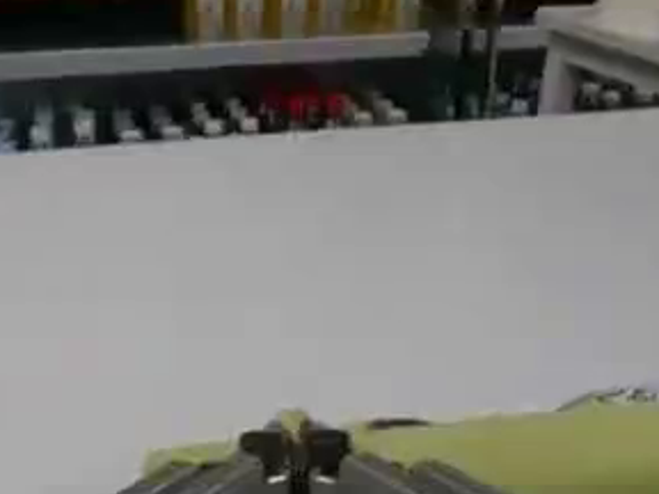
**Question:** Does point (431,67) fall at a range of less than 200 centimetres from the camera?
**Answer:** Yes.

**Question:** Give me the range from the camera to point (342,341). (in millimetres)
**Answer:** Roughly 346 millimetres.

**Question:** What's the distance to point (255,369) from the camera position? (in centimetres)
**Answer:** Maybe 32.3 centimetres.

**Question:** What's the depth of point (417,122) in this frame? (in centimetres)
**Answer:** 149.9 centimetres, roughly.

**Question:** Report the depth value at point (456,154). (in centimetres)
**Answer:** 58.0 centimetres from the camera.

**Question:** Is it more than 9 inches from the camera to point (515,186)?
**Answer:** Yes.

